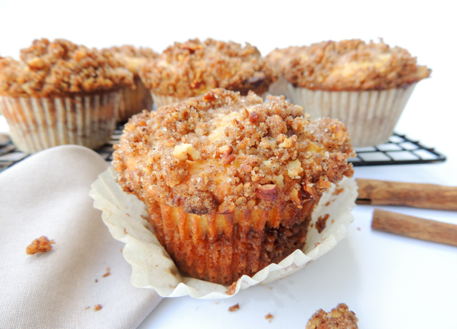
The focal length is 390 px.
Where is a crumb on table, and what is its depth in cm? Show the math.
Location: (40, 245)
Opposite edges: (26, 250), (53, 240)
Apparent size = sqrt((53 - 26)**2 + (250 - 240)**2) = 29 px
Physical size ~ 1.1 cm
Depth = focal length * physical size / apparent size = 390 * 1.1 / 29 = 14.8 cm
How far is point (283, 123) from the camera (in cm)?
13.4
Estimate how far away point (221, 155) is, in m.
0.12
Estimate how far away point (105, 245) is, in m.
0.16
